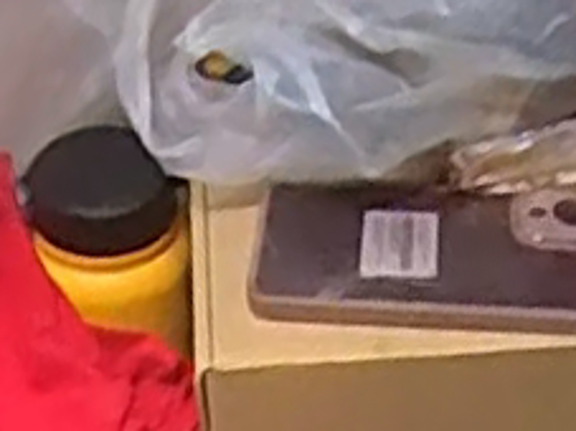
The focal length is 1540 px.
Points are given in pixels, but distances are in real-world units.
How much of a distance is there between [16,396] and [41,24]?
0.572 ft

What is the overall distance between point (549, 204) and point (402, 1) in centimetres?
10.7

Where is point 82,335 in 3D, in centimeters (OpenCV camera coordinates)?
(-9.6, 5.6, 72.3)

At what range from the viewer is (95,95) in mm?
711

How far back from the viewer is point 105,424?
0.68 metres

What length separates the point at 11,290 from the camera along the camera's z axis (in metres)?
0.75

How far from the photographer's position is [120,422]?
0.68 metres

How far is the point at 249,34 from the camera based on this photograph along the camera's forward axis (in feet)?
2.14

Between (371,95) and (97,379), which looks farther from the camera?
(97,379)

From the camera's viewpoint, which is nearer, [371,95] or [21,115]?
[371,95]

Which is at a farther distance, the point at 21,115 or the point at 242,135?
the point at 21,115

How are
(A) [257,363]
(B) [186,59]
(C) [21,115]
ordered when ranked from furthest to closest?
(C) [21,115], (B) [186,59], (A) [257,363]

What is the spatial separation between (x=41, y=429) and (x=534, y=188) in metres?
0.24

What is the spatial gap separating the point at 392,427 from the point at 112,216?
0.569ft

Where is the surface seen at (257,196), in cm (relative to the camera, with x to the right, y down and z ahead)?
(-1.3, -0.8, 64.7)

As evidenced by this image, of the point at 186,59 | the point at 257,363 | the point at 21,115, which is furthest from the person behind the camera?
the point at 21,115

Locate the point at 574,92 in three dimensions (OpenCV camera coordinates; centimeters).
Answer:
(12.3, -5.3, 66.5)

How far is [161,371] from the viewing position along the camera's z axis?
28.01 inches

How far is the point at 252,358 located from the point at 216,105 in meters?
0.11

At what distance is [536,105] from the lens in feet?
2.14

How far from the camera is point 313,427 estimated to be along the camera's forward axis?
60.3cm

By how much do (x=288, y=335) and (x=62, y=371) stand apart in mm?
166

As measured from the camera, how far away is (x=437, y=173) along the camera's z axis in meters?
0.64
